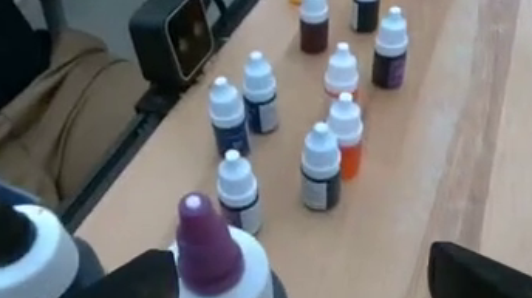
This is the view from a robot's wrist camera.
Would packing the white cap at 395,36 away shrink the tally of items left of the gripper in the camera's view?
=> no
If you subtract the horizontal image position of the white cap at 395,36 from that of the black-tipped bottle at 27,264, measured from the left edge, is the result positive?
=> no
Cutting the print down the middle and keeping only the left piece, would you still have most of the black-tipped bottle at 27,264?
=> yes
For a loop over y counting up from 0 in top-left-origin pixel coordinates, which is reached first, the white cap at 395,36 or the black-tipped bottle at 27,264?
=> the white cap
